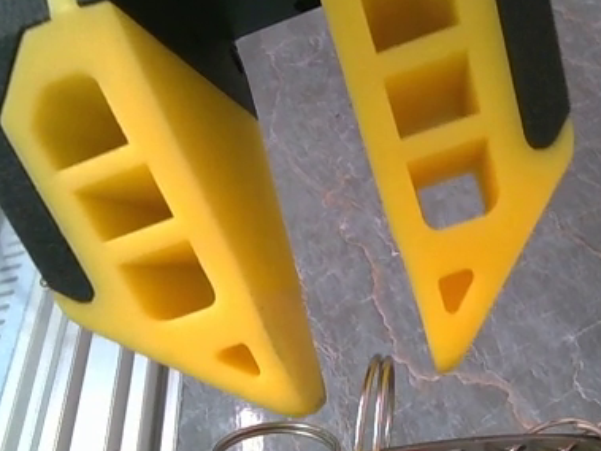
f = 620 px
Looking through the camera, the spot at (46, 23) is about eight centimetres away.
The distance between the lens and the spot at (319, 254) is thirty-seven centimetres.
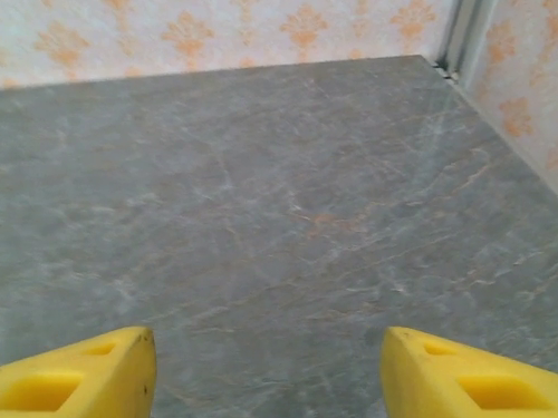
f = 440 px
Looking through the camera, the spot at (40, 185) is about thirty-seven centimetres away.
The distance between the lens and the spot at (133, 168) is thirty-nine centimetres.
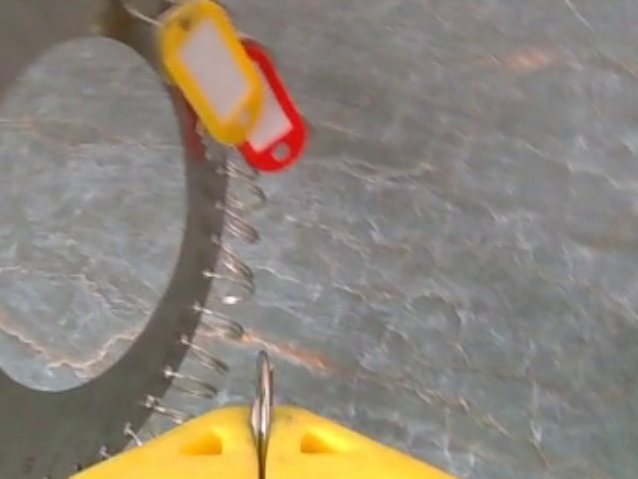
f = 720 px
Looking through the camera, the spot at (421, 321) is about twenty-eight centimetres away.
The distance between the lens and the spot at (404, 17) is thirty-seven centimetres.
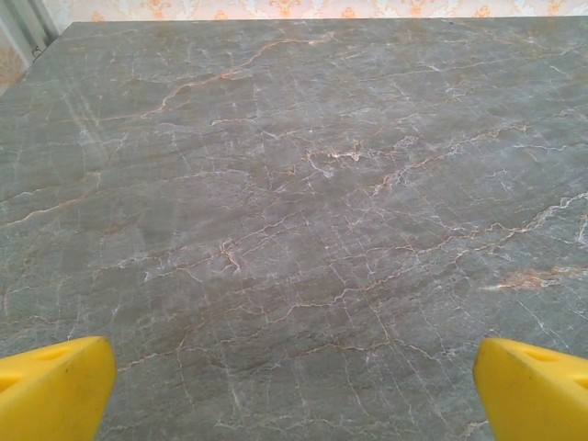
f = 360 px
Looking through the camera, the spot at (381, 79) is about thirty centimetres away.
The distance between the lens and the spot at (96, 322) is eighteen centimetres.
